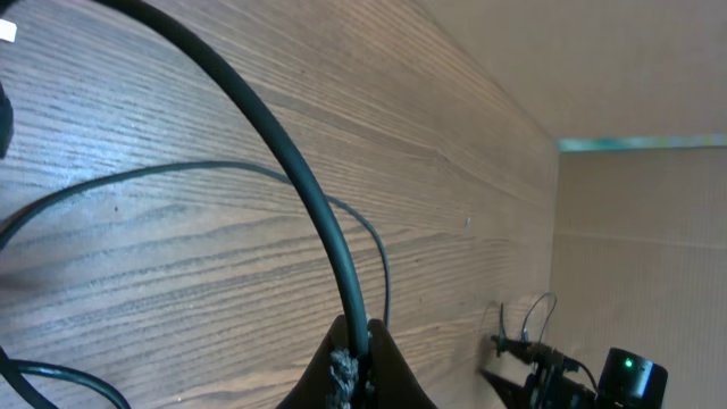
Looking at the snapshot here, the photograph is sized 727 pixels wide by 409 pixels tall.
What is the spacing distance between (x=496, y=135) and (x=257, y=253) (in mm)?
477

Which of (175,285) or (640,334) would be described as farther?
(640,334)

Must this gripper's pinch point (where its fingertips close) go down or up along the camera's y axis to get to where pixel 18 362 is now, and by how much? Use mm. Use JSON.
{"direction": "down", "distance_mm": 41}

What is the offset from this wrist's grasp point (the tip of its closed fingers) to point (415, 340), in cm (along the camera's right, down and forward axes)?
(6.2, 13.0, 35.2)

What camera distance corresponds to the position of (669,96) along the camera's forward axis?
1.901ft

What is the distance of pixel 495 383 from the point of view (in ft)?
1.92

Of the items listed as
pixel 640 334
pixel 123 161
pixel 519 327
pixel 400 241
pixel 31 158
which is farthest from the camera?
pixel 640 334

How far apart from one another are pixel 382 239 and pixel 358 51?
185 mm

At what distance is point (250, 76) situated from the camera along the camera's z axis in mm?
259

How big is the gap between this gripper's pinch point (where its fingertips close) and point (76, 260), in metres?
0.17

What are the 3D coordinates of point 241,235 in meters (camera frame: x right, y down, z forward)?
(-0.087, 0.021, 0.261)

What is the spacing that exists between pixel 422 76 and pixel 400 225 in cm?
17.5

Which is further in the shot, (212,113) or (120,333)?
(212,113)

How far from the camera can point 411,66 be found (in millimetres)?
411

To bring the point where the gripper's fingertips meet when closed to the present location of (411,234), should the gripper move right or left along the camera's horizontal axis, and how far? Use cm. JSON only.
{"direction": "right", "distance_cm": 5.5}

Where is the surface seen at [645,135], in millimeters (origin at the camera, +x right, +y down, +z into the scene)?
(600, -149, 780)

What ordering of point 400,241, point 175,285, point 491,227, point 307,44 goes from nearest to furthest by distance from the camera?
point 175,285 → point 307,44 → point 400,241 → point 491,227

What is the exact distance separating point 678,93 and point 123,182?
2.441 ft

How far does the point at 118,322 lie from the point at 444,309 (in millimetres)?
393

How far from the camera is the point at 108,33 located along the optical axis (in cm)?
19.4

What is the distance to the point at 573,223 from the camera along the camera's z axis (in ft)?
3.05

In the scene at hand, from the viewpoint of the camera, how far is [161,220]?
220mm

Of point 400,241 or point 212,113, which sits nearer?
point 212,113

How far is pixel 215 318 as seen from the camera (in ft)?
0.82

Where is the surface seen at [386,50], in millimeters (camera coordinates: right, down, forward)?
(22, -158, 375)

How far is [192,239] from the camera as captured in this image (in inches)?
9.22

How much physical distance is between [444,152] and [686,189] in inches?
26.79
